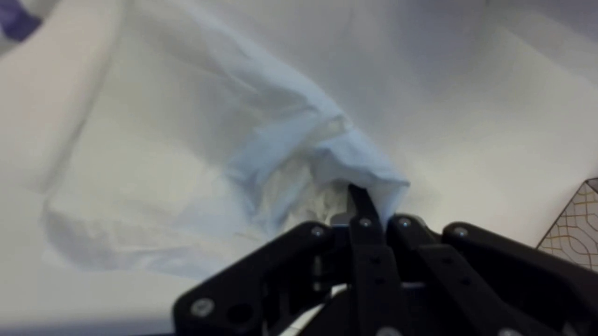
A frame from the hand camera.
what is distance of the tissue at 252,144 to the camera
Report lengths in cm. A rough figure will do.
14 cm
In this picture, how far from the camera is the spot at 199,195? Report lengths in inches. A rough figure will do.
6 in
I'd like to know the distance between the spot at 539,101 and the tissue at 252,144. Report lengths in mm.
143 mm
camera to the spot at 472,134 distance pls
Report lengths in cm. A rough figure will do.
17 cm
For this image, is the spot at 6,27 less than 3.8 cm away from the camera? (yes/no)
no
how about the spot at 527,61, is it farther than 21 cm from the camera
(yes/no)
no
